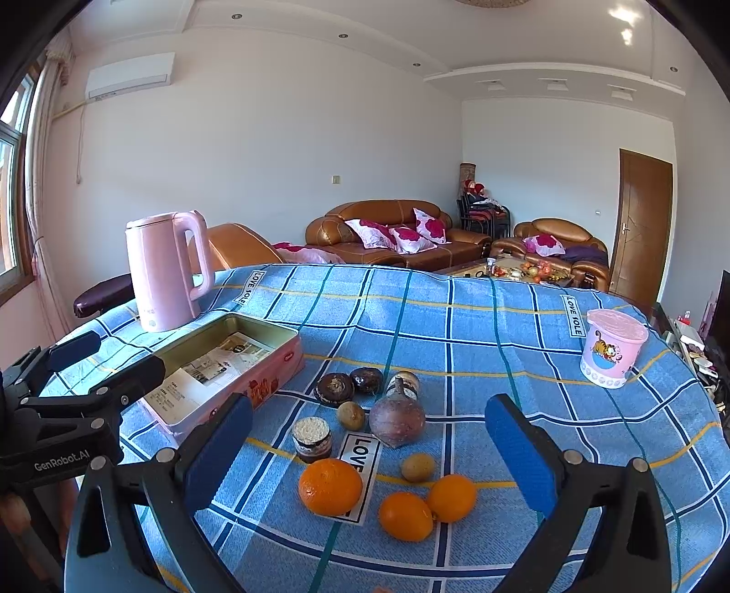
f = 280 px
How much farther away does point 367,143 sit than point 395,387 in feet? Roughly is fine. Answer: 8 feet.
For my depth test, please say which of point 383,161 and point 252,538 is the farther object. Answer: Point 383,161.
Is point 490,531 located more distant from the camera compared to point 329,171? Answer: No.
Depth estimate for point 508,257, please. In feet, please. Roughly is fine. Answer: 9 feet.
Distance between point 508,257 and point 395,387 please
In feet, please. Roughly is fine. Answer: 10 feet.
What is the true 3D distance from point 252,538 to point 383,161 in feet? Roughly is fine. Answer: 11 feet.
